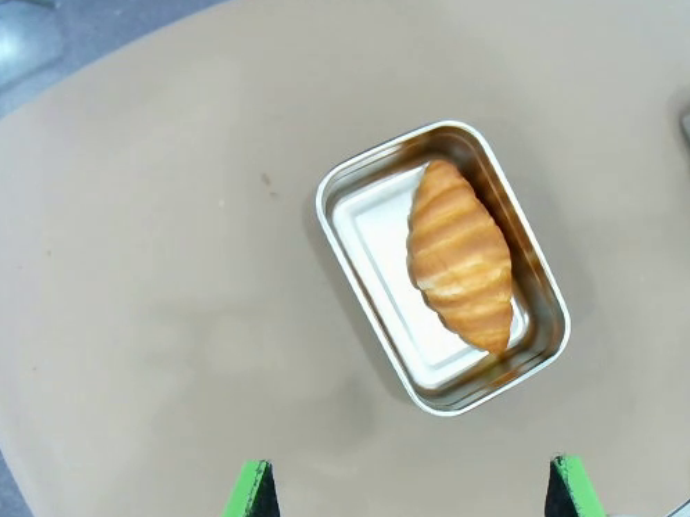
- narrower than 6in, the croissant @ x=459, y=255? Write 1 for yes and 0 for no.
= 1
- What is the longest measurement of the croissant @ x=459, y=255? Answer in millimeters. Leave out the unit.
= 125
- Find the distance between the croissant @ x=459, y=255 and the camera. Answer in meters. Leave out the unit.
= 0.339
